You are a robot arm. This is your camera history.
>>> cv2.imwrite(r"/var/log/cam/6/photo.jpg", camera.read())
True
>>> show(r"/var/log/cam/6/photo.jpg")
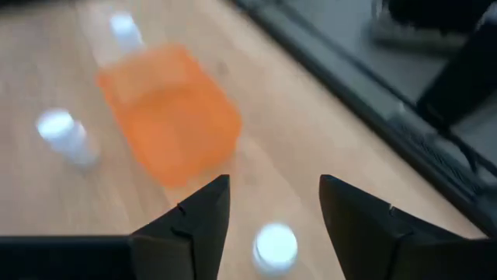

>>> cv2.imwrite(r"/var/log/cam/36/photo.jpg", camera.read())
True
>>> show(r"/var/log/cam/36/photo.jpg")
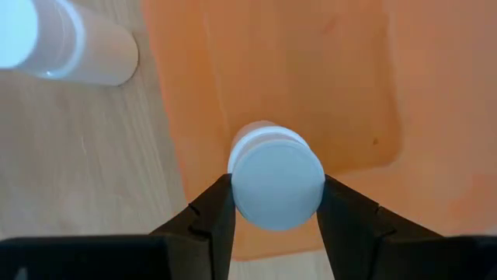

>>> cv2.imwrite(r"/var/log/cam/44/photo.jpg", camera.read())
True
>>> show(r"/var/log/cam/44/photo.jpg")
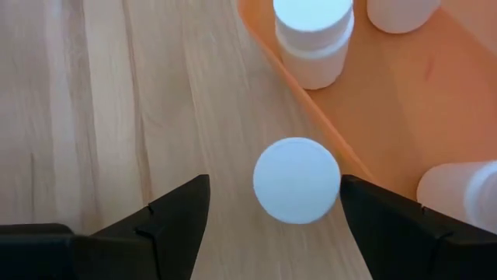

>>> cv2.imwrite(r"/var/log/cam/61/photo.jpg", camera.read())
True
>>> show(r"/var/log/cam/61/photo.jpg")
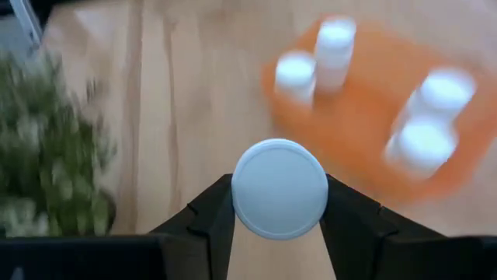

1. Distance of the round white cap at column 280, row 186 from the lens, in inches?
3.7 in
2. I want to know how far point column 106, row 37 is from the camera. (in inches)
16.4 in
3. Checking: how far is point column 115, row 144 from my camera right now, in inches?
12.0 in
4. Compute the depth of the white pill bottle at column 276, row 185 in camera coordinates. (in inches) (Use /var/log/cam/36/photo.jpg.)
3.7 in
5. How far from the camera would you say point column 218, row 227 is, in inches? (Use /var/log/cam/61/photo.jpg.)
2.8 in
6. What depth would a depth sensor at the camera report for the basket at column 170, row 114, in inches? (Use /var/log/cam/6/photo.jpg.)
15.0 in
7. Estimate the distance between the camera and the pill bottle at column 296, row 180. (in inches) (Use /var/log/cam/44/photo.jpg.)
3.8 in
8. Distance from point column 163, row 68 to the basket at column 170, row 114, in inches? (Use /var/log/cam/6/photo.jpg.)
4.2 in
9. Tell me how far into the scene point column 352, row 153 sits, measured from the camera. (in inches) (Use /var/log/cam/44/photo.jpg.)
6.4 in
